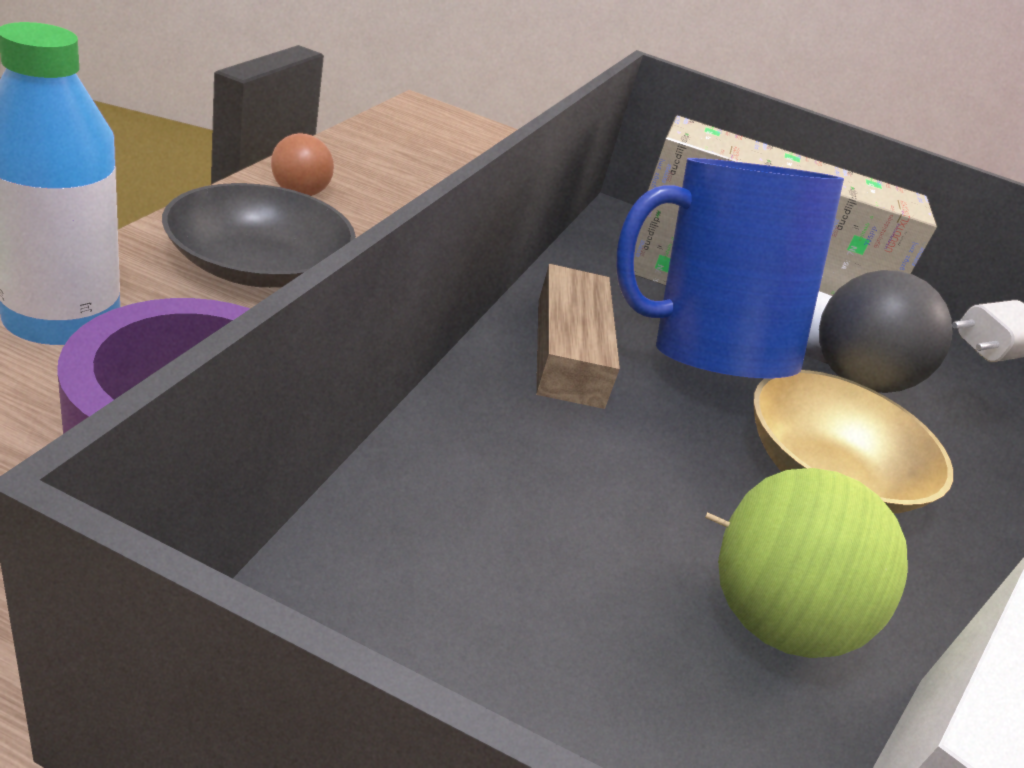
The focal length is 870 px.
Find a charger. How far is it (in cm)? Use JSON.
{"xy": [994, 330], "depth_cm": 49.9}
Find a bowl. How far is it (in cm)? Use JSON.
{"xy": [851, 437], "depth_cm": 51.0}
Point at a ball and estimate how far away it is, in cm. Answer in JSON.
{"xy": [885, 331], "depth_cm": 48.7}
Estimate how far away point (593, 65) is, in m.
2.600
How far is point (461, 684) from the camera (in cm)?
32.6
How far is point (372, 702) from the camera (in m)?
0.188
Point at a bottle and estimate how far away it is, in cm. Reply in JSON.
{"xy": [53, 190], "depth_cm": 38.5}
